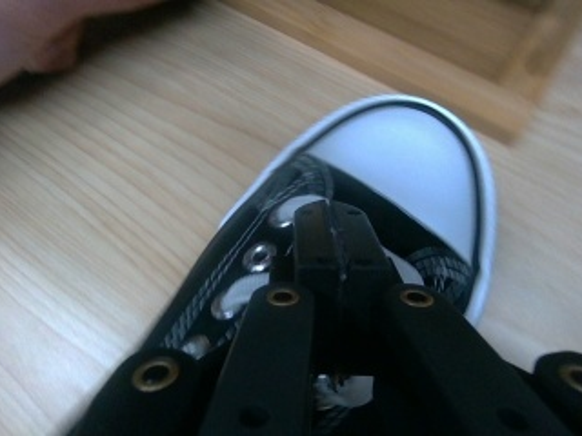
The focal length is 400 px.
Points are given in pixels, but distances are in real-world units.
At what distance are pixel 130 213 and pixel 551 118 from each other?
19.9 cm

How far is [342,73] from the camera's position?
0.199 metres

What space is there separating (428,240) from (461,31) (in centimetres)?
13.2

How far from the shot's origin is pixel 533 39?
194 mm

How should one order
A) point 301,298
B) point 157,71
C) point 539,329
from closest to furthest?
point 301,298, point 539,329, point 157,71

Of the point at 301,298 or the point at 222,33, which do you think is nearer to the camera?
the point at 301,298

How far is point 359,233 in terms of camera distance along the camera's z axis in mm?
93

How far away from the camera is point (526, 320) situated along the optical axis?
5.99 inches

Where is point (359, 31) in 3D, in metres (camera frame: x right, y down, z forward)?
(0.035, -0.095, 0.201)

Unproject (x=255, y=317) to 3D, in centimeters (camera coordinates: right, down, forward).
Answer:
(-0.6, 1.7, 6.7)

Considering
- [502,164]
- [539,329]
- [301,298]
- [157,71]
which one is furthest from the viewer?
[157,71]

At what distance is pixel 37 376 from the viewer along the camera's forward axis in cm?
14.7

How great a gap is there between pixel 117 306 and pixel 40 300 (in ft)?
0.105

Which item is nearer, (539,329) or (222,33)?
(539,329)

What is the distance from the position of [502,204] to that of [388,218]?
0.068 meters

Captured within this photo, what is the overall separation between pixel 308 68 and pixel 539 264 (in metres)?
0.139

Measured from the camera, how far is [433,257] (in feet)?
0.417

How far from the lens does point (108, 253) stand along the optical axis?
16.6 cm

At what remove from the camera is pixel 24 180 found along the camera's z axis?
0.180 m

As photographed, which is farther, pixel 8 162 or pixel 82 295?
pixel 8 162

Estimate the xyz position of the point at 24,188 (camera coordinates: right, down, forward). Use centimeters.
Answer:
(-12.2, -1.4, 17.8)

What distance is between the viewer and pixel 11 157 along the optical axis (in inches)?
7.27
